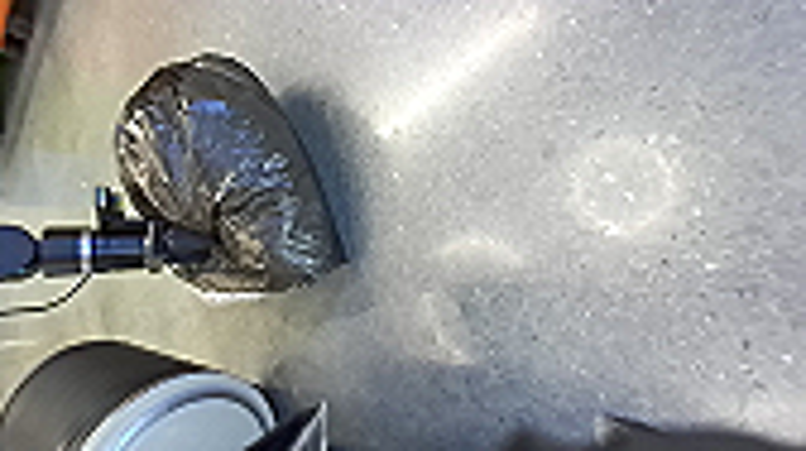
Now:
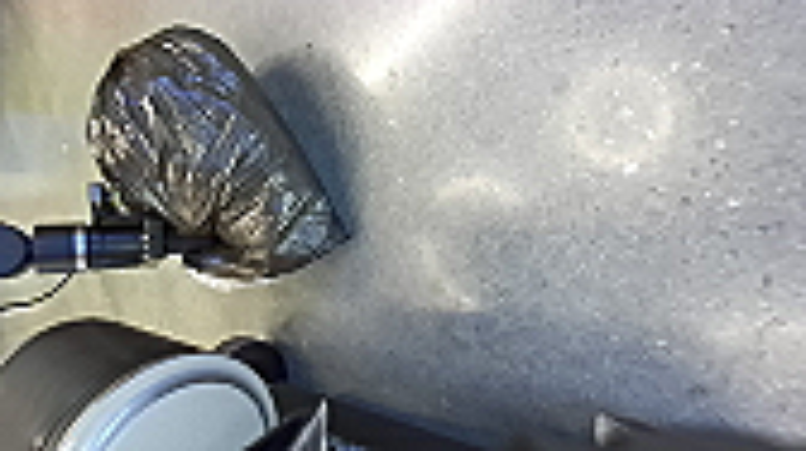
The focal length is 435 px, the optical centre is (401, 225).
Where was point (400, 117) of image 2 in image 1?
[402, 171]
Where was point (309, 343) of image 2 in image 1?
[300, 390]
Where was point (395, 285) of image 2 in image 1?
[390, 333]
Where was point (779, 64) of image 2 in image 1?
[746, 141]
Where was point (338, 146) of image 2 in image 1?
[343, 195]
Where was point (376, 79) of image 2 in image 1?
[382, 136]
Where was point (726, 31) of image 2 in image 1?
[697, 110]
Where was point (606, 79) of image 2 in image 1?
[591, 146]
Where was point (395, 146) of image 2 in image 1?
[397, 197]
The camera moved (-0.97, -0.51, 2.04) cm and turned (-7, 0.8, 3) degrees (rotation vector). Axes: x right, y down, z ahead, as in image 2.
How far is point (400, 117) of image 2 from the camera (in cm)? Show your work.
Same point in image 1: (402, 171)
Lens distortion: small
With the camera's turn undone = (402, 171) rotated by (7, -0.8, -3) degrees = (392, 116)
Parallax in x = 392 - 400 = -8 px, too small to triangulate
Depth by eye ≈ 49.4 cm
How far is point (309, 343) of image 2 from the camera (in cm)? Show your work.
Same point in image 1: (300, 390)
Lens distortion: small
With the camera's turn undone = (300, 390) rotated by (7, -0.8, -3) degrees = (305, 337)
Parallax in y = 337 - 343 = -6 px, too small to triangulate
Depth by eye ≈ 66.3 cm
